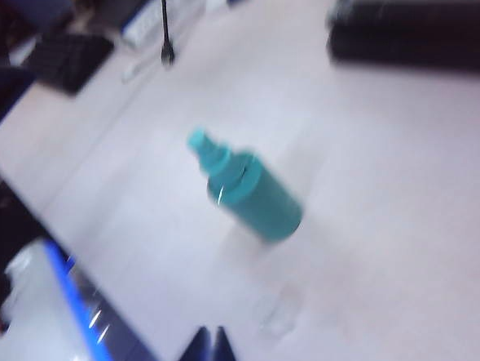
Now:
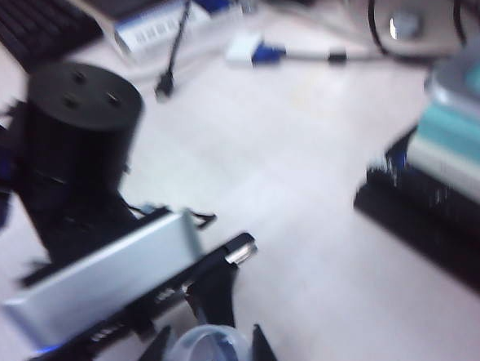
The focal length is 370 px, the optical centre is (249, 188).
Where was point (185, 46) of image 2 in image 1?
[174, 19]
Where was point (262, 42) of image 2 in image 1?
out of view
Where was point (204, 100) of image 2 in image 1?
[199, 51]
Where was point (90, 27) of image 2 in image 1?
[102, 43]
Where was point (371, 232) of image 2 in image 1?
[349, 75]
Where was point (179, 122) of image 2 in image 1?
[185, 75]
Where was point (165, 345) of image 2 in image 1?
on the gripper
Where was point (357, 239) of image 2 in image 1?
[339, 86]
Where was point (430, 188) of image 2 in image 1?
[374, 10]
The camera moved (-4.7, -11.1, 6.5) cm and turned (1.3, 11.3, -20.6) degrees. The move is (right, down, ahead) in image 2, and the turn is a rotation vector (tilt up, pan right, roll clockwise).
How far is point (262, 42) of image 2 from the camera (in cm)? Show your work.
Match in image 1: out of view, so can't triangulate
Depth by eye: about 52.6 cm
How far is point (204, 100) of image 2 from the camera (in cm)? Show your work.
Match in image 1: (199, 51)
Lens distortion: small
Corrected for the turn = (199, 51) rotated by (-1.3, -11.3, 20.6) degrees = (177, 34)
Disparity in y = 34 - 100 = -66 px
Pixels from centre = 34 - 188 = -154 px
Depth = (focal length * move down - pixels from centre * move ahead) / disparity = (370 * (-11.1) - (-154) * 6.5) / (-66) = (-4107 - (-1001)) / (-66) = -3106 / (-66) = 47.1 cm
